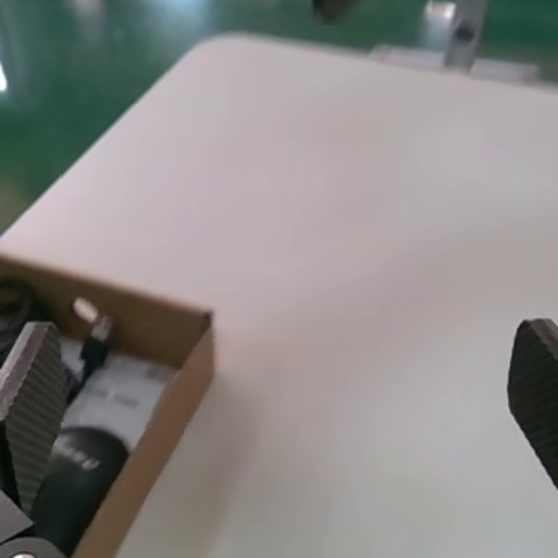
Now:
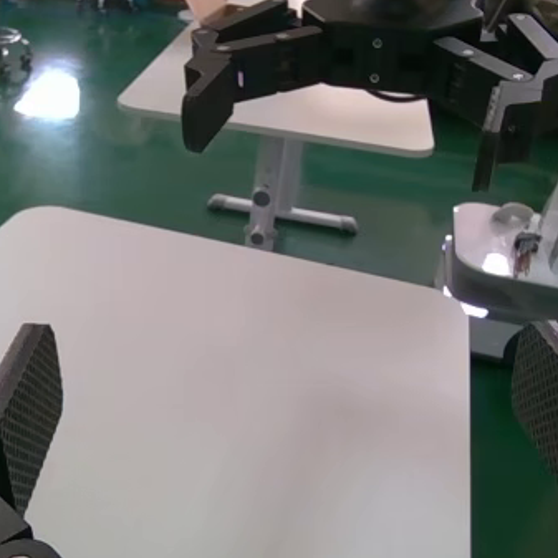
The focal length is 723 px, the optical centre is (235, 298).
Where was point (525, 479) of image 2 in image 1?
out of view
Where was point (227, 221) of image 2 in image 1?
hidden
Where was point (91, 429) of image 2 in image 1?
[330, 309]
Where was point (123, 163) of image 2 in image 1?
[266, 19]
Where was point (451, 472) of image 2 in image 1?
out of view
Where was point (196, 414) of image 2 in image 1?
[464, 291]
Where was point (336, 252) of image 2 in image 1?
hidden
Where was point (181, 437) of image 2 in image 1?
[451, 321]
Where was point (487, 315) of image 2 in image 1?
out of view
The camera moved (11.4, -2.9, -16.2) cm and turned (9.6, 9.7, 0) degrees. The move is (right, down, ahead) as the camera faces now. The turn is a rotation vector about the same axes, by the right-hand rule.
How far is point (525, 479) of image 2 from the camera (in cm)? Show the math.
Match in image 1: out of view, so can't triangulate
Depth by eye ≈ 188.3 cm
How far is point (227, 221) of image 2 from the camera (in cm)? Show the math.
Match in image 1: hidden, so can't triangulate
Depth by eye ≈ 274.8 cm
